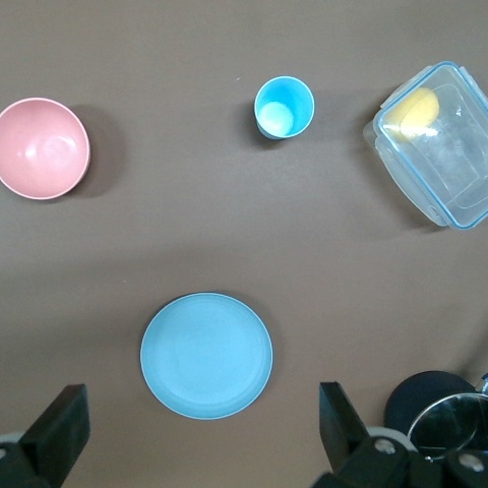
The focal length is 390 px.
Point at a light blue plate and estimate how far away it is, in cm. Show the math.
Location: (205, 355)
Endpoints: (140, 356), (272, 356)
Size in pixels = 272 - 140 = 132 px
Physical size ~ 20.2 cm
Depth = focal length * physical size / size in pixels = 390 * 20.2 / 132 = 59.7 cm
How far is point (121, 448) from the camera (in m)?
0.629
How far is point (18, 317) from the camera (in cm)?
60.2
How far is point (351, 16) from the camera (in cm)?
56.1
